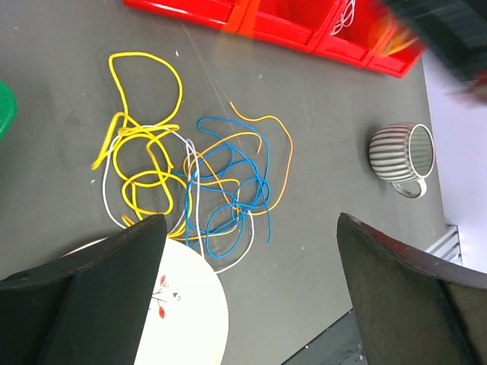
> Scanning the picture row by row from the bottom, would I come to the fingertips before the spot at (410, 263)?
No
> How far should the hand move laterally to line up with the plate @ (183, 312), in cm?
6.7 centimetres to the left
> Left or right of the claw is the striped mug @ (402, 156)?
Right
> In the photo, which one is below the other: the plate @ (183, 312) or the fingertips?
The plate @ (183, 312)
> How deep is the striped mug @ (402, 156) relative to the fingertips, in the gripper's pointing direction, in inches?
9.7 inches
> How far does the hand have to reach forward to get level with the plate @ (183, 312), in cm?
1.2 centimetres
